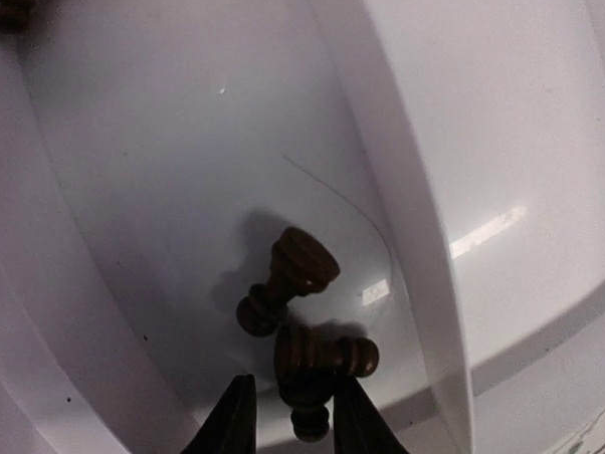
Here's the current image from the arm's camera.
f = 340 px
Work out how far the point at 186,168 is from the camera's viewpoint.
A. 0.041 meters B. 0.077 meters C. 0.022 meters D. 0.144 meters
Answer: B.
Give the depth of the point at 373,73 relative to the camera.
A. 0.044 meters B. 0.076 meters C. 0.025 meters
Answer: B.
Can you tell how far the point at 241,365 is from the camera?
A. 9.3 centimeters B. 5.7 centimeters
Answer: A.
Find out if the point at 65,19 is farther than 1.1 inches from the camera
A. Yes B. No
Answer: A.
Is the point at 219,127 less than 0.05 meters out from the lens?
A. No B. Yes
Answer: A.
